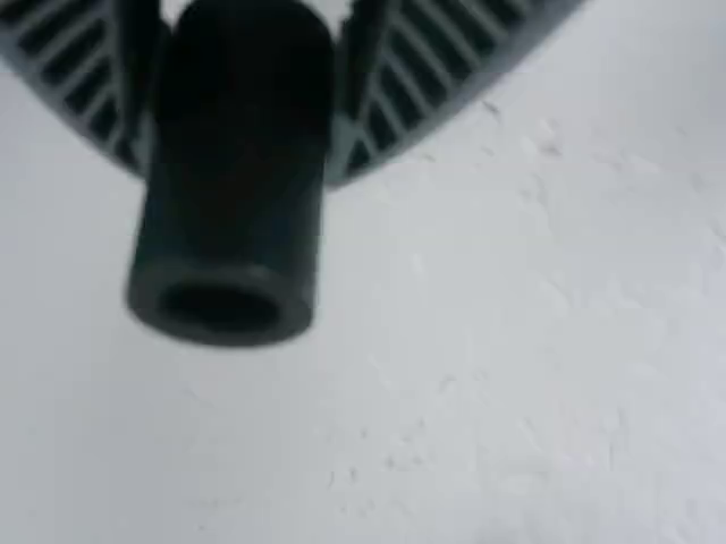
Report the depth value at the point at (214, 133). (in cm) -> 6.0cm
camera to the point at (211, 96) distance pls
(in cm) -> 6.1cm
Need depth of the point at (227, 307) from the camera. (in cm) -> 6.9cm
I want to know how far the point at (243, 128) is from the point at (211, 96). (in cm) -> 0.6cm
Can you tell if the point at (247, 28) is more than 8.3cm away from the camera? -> no
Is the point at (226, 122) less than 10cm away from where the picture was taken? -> yes
